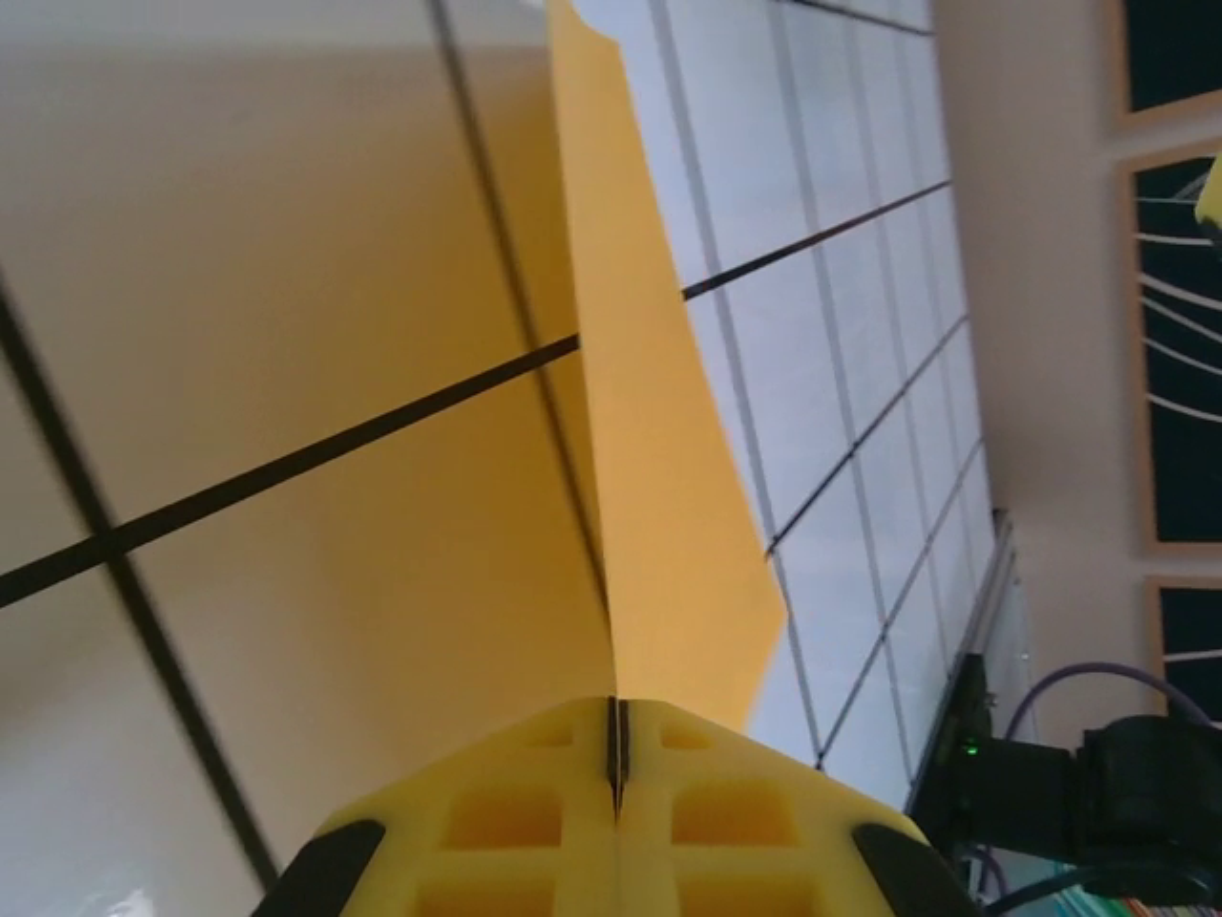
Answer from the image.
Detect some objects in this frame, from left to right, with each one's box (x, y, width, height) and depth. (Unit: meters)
1. framed dark picture: [1121, 139, 101, 413]; 0.575 m
2. framed dark picture: [1146, 579, 76, 143]; 0.655 m

